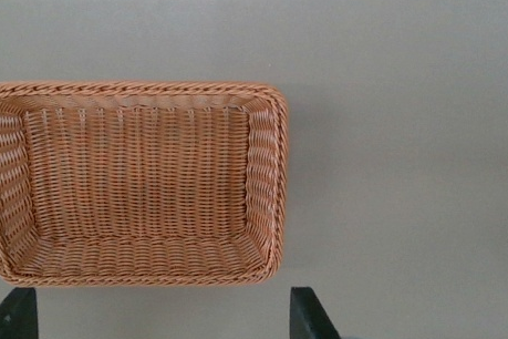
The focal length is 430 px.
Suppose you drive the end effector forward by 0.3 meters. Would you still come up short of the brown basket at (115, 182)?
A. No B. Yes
B. Yes
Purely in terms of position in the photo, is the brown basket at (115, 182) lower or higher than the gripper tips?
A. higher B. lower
A. higher
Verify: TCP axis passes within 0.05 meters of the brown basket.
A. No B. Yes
A. No
